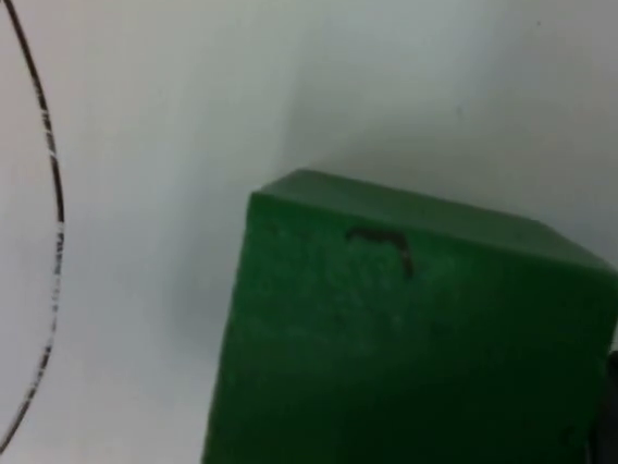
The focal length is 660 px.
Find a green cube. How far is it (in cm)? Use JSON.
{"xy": [413, 344], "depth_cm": 9.2}
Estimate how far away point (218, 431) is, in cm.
9.5
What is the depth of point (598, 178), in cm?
13.4
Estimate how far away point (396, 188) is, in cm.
13.7
